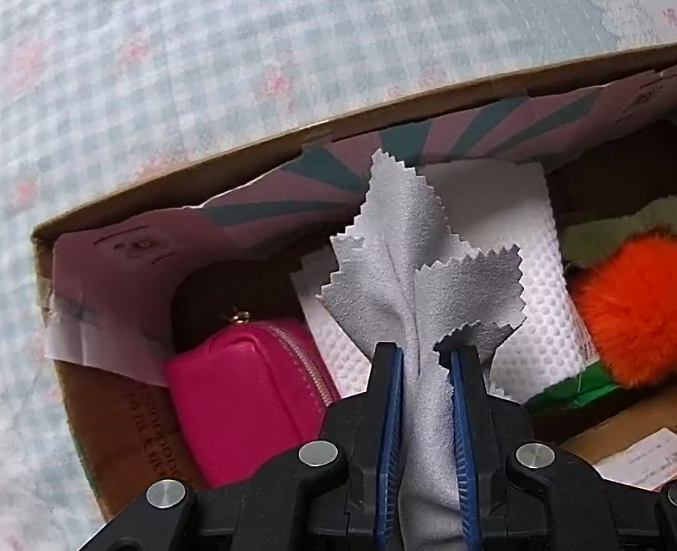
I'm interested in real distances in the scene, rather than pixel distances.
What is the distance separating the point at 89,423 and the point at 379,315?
0.112m

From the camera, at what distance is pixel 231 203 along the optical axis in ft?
0.565

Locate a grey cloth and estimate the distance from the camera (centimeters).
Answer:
(419, 290), 12.2 centimeters

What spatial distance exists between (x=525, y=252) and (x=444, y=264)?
0.259ft

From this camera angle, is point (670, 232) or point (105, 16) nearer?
point (670, 232)

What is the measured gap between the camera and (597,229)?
0.194m

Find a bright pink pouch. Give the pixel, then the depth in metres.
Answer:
(250, 394), 0.184 metres

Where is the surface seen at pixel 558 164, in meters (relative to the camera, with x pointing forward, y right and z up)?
(0.226, 0.109, 0.055)

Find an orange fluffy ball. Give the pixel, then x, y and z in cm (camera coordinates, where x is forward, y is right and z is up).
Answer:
(645, 298), at (18.1, 12.8, -1.2)

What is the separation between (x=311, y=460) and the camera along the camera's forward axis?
0.083 m

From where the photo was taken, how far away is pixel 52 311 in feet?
0.505

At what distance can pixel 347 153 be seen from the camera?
0.168 m

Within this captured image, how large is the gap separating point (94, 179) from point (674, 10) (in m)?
0.383

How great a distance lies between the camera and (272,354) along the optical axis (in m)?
0.184

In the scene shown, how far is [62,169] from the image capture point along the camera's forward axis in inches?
10.42

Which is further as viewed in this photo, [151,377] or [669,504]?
[151,377]

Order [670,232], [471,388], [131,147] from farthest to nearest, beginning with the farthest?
[131,147] → [670,232] → [471,388]

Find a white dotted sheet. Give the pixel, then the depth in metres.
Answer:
[540, 298], 0.175 metres

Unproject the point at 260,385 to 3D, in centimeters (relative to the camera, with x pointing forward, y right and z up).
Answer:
(18.3, -3.0, -4.1)

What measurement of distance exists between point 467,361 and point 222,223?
11.4 centimetres

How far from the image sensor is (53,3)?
0.277 metres
